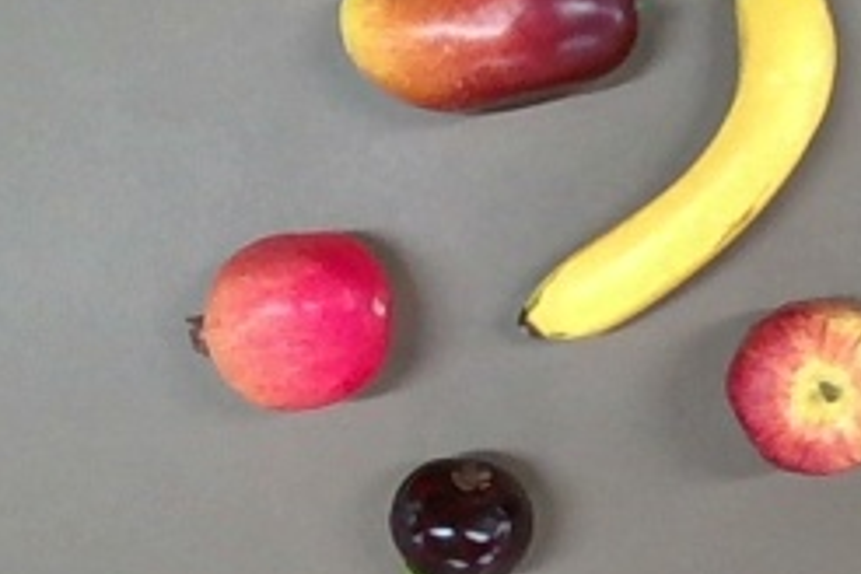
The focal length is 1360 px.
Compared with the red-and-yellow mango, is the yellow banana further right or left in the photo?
Right

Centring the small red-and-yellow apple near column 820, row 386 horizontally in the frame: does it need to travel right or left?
Left

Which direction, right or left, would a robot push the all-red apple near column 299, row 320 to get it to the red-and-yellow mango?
Right

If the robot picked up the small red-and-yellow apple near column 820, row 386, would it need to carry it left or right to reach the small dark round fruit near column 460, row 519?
Left

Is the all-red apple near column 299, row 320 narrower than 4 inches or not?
Yes

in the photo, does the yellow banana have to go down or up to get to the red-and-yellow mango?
Up

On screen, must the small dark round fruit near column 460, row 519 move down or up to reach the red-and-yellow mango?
Up

